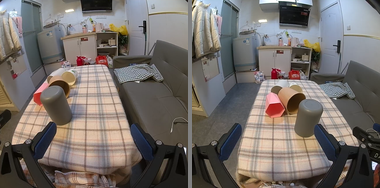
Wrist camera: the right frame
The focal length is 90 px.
checking depth order, the white cup at pixel (x=279, y=87) or the plaid-covered table at pixel (x=281, y=144) nearer the camera? Use a full sentence.
Of the white cup at pixel (x=279, y=87) and the plaid-covered table at pixel (x=281, y=144), nearest the camera position is the plaid-covered table.

At what distance from the camera does the pink hexagonal cup at pixel (x=273, y=106) appear? [inches] No need to be exact. Use a full sentence.
The distance from the camera to the pink hexagonal cup at pixel (x=273, y=106) is 12 in.

For the washing machine at pixel (x=244, y=53) and the grey cup at pixel (x=307, y=117), which is farther from the camera? Use a full sentence.
As for the washing machine at pixel (x=244, y=53) and the grey cup at pixel (x=307, y=117), the farther away is the washing machine.

